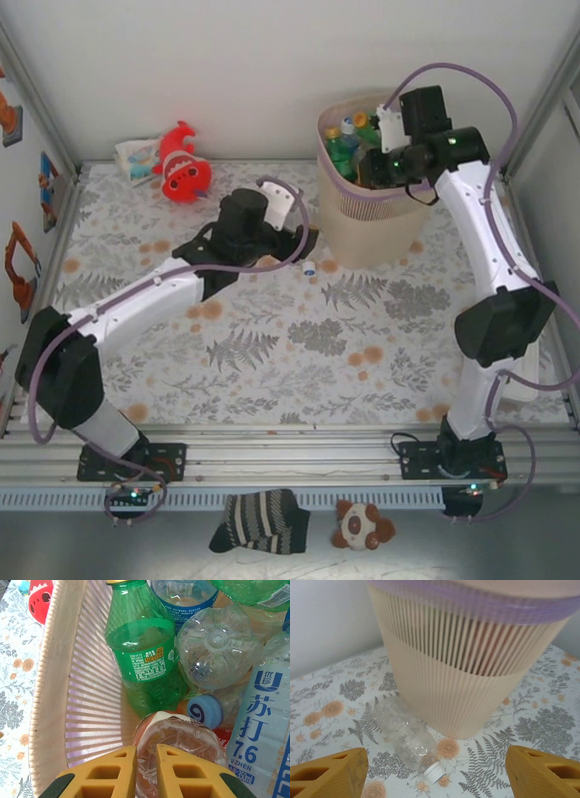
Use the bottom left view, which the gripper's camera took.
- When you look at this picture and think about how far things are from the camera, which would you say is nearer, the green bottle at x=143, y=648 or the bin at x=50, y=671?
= bin
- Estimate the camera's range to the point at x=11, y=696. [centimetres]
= 49.0
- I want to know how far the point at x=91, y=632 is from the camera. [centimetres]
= 13.8
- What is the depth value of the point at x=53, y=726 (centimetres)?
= 10.2
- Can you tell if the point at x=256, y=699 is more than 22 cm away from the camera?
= no
